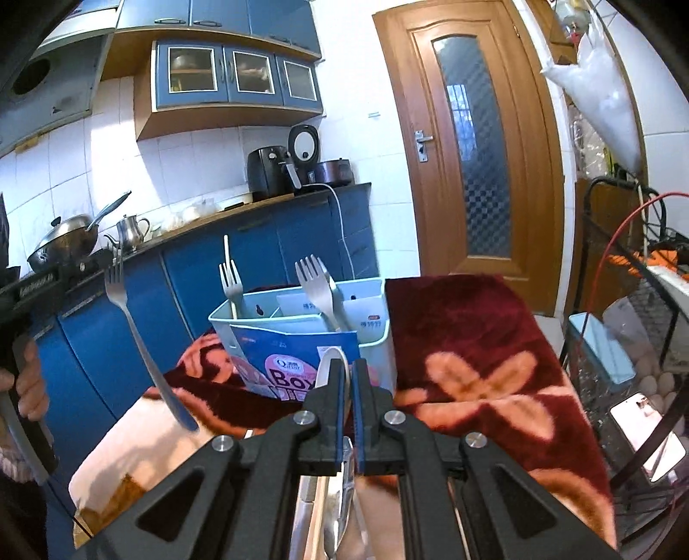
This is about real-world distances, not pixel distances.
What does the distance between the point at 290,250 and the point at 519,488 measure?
3.606 ft

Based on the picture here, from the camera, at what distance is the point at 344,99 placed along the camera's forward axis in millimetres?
1296

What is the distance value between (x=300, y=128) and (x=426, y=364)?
1.568 m

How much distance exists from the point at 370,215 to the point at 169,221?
1.155 meters

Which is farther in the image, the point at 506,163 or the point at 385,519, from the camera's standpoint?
the point at 506,163

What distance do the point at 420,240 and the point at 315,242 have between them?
644 mm

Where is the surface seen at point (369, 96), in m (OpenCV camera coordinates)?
(0.144, -1.194, 1.216)

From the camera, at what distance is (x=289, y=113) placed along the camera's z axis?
1256mm

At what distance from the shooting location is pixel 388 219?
5.096 ft

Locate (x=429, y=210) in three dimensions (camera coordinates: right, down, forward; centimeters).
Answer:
(47.1, -49.5, 136.0)

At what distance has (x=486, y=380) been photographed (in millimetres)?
263

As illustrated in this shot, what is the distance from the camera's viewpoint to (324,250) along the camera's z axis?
1.262 metres

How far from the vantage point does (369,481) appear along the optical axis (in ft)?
0.579

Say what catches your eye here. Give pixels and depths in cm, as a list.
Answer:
- wooden door (469, 141): 107.1 cm
- pale blue caddy (301, 327): 22.6 cm
- dark red blanket (465, 345): 30.9 cm

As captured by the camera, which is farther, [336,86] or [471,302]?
[336,86]

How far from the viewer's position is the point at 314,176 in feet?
4.526

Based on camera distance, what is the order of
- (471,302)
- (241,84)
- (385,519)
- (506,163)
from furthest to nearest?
(506,163) > (241,84) > (471,302) > (385,519)

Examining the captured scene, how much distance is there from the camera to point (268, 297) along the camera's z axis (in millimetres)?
301
